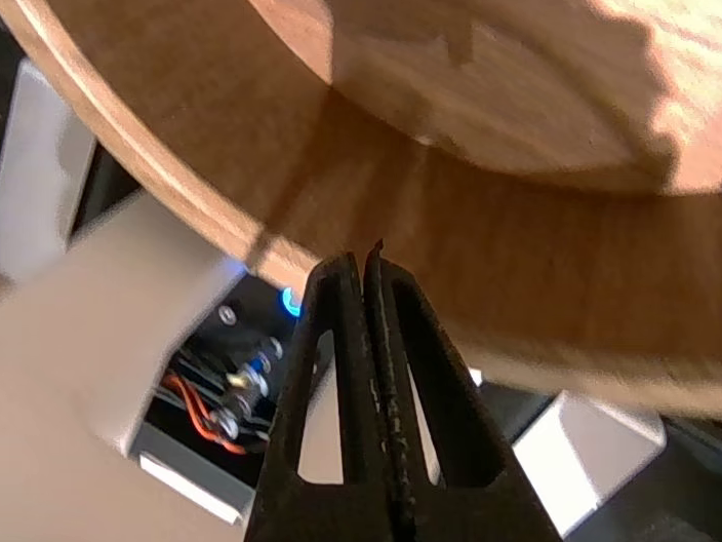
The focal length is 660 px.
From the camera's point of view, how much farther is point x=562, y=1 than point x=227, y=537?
~8.5 centimetres.
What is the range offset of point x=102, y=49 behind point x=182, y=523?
~5.2 centimetres.
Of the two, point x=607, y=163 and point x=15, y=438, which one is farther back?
Point x=607, y=163.
